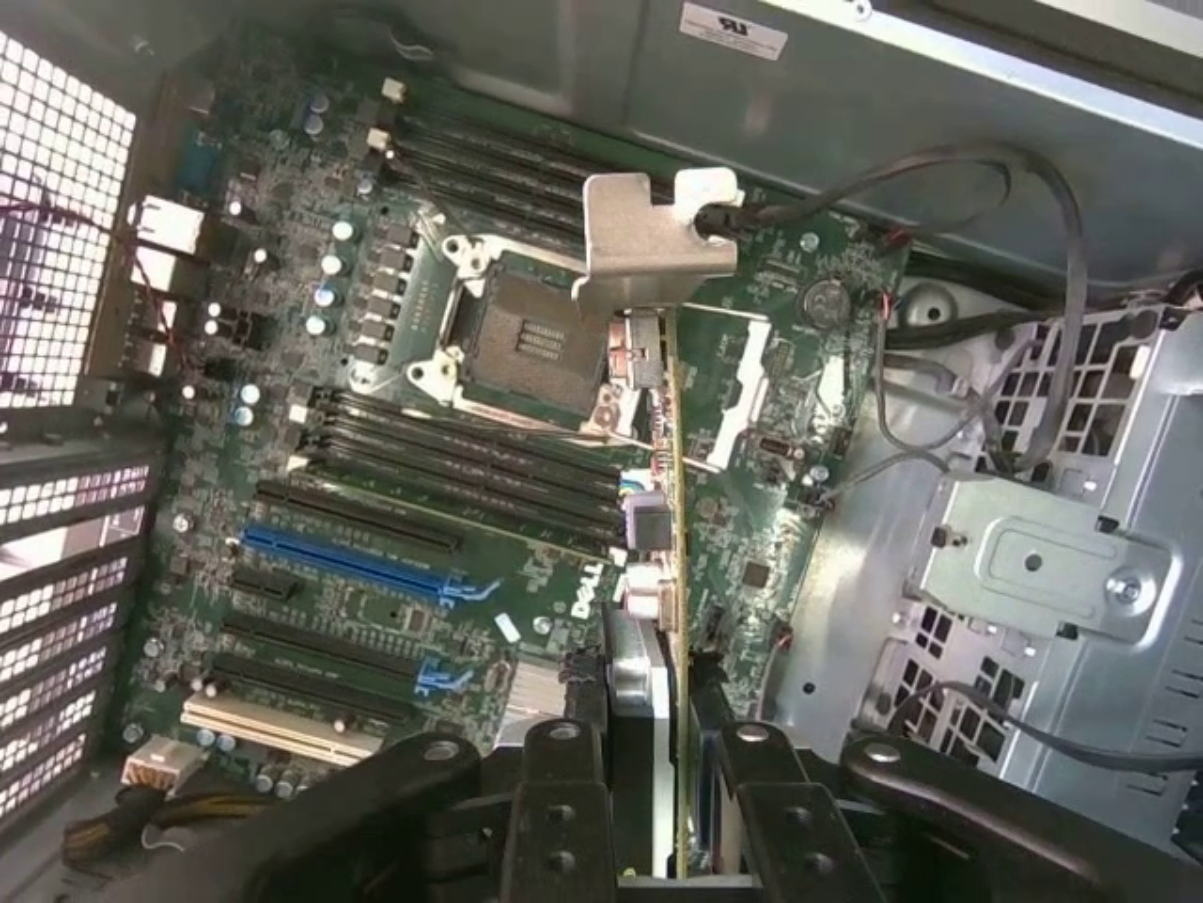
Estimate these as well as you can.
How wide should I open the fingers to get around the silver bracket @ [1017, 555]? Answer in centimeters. 4.9 centimeters
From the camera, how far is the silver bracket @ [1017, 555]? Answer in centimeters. 25.4 centimeters
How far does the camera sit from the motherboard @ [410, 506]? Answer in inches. 12.7 inches
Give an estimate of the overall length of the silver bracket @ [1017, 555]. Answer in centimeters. 8.7 centimeters
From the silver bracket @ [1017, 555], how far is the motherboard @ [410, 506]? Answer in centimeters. 23.8 centimeters
